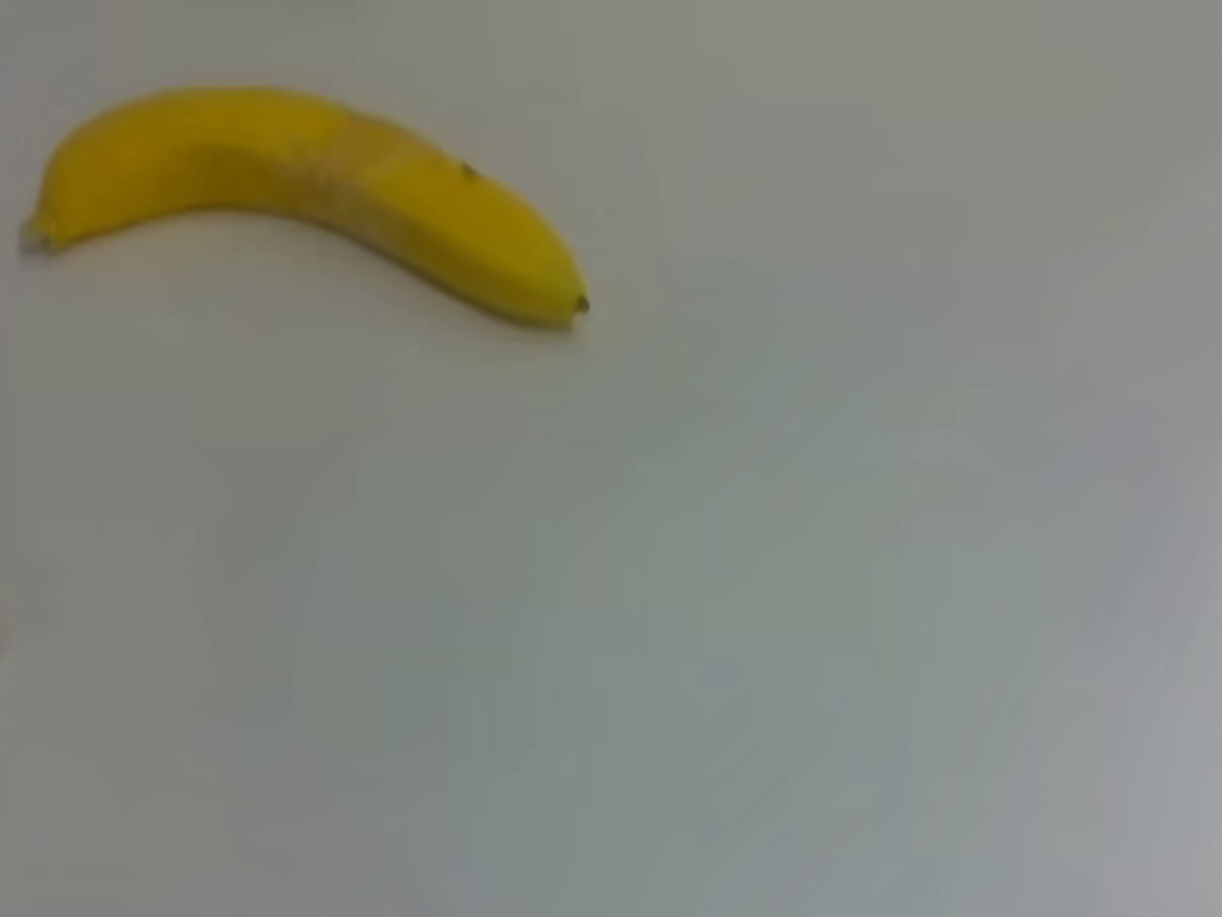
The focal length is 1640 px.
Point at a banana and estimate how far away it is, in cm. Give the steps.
Location: (290, 154)
Endpoints: (53, 153), (549, 228)
Size in pixels = √((549 − 53)² + (228 − 153)²) = 502 px
True size ≈ 15.1 cm
Distance = focal length × true size ÷ size in pixels = 1640 × 15.1 ÷ 502 = 49.3 cm
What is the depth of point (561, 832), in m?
0.41
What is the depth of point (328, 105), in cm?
51.6
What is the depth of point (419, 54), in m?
0.57
